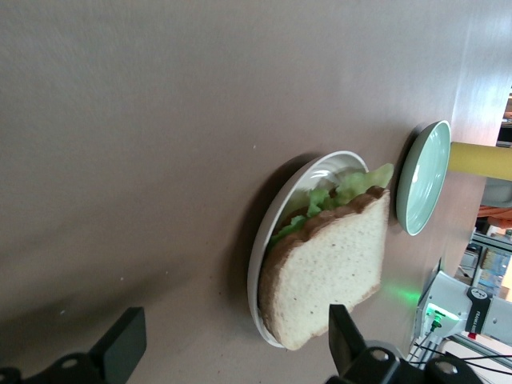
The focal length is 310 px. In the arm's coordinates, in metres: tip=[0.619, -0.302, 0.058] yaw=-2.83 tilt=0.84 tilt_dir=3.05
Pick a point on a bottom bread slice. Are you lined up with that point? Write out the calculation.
Bottom bread slice: pixel (326, 264)
Where the gripper would land if lowered straight down: (172, 264)
Offset right in the image ~ 0.107 m
Offset up in the image ~ -0.030 m
Image right, in the arm's axes = (cos(yaw), sin(yaw)) = (cos(-2.83), sin(-2.83)) = (-0.952, -0.307)
Image up, in the arm's axes = (-sin(yaw), cos(yaw)) = (0.307, -0.952)
Move = offset right * image right + offset up * image up = 0.107 * (-0.952, -0.307) + (-0.030) * (0.307, -0.952) = (-0.111, -0.004) m
Target = tip + move = (0.619, -0.302) + (-0.111, -0.004) = (0.508, -0.306) m
Distance to move = sqrt((-0.111)**2 + (-0.004)**2) = 0.111 m
Lined up (within 0.02 m)? 0.111 >= 0.02, so no
